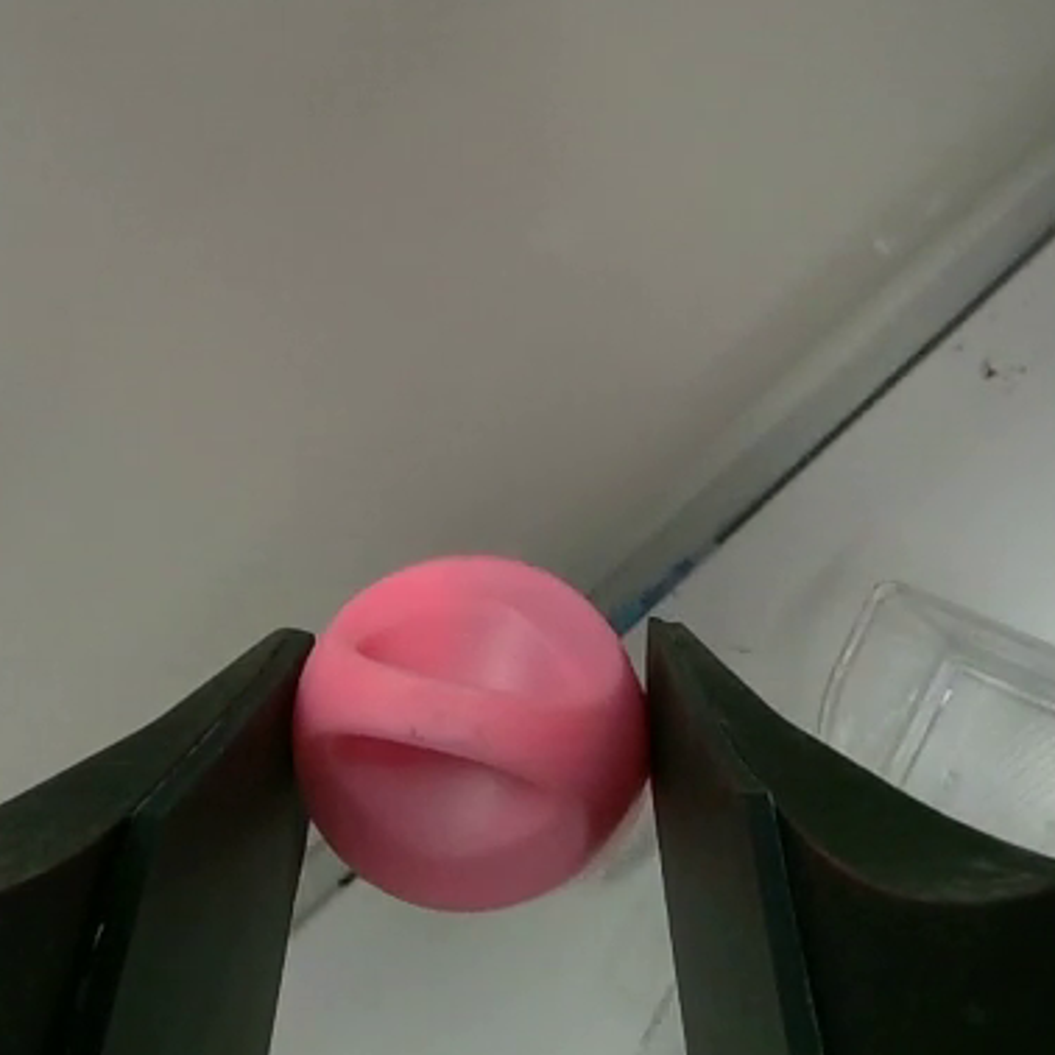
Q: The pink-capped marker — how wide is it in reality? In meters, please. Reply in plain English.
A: About 0.038 meters, judging by the image.
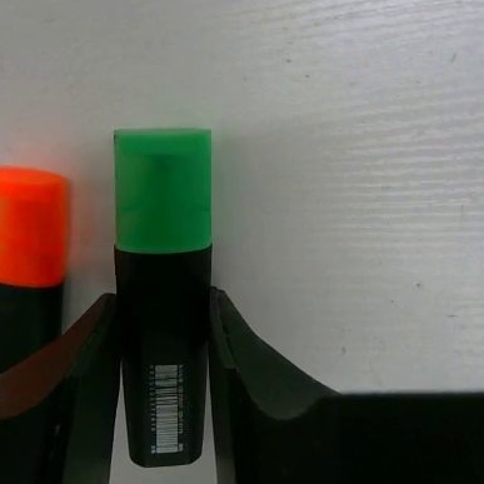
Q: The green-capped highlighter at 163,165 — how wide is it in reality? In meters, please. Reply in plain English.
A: About 0.024 meters, judging by the image.
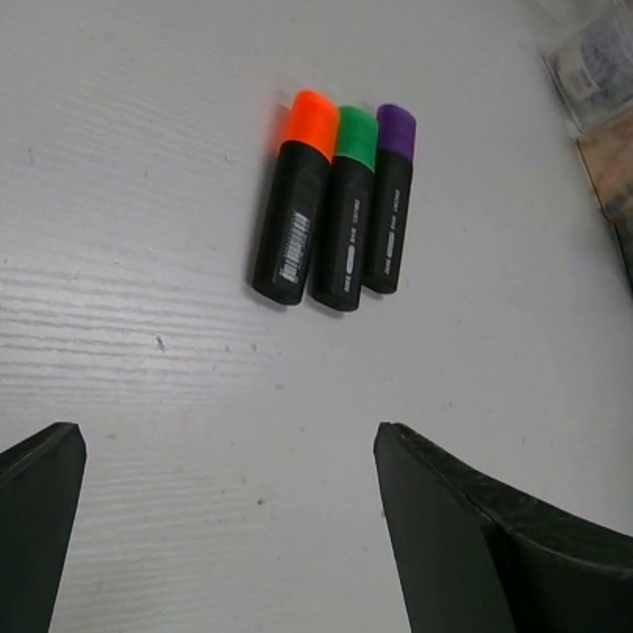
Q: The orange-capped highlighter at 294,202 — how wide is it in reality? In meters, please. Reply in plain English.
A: About 0.022 meters, judging by the image.
